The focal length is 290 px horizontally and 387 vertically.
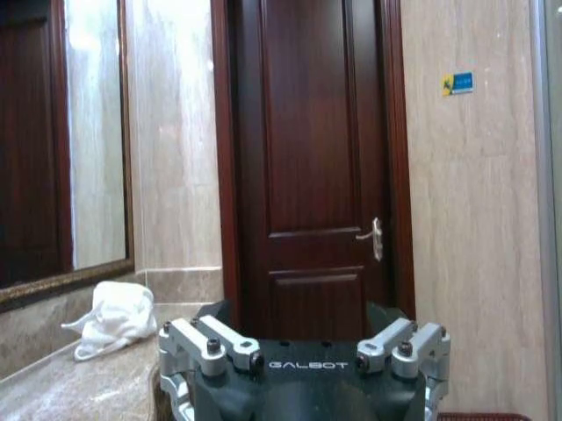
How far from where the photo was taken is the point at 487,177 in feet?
3.844

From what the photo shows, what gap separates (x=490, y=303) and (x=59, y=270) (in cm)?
192.6

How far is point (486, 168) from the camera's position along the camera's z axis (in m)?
1.172

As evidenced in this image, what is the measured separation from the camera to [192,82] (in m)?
1.328

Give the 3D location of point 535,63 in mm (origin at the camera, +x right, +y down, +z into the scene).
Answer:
(995, -446, 1146)

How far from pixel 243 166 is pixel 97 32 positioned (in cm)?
84.0

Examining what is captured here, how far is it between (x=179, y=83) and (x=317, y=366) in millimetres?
1399

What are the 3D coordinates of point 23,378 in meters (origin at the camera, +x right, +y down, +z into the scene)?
(-0.668, 0.317, 0.735)

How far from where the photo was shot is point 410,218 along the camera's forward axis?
118.9 cm

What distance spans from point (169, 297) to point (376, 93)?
46.08 inches

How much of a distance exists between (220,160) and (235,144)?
0.100 meters

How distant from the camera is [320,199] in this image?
4.414 ft

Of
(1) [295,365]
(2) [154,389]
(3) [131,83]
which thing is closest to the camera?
(1) [295,365]

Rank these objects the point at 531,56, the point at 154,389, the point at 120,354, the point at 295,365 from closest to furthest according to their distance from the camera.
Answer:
the point at 295,365 < the point at 154,389 < the point at 120,354 < the point at 531,56

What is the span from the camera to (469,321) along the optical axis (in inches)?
46.22

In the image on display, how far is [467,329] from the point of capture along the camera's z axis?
46.23 inches

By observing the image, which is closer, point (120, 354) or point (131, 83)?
point (120, 354)

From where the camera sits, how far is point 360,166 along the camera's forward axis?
132.3 cm

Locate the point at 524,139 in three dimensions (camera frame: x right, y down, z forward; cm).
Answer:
(96.6, -22.4, 115.7)

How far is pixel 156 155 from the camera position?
1.337 m

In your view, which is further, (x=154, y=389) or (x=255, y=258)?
(x=255, y=258)

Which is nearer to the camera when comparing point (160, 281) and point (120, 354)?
point (120, 354)

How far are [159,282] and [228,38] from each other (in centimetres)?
89.4
